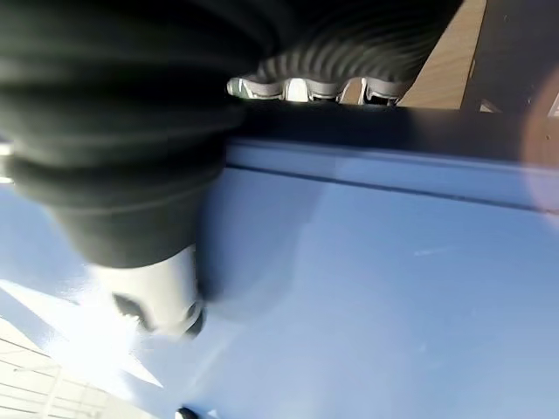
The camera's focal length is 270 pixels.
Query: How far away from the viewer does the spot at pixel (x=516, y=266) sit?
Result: 2.8 in
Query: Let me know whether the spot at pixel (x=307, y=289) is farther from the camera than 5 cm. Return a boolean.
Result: true
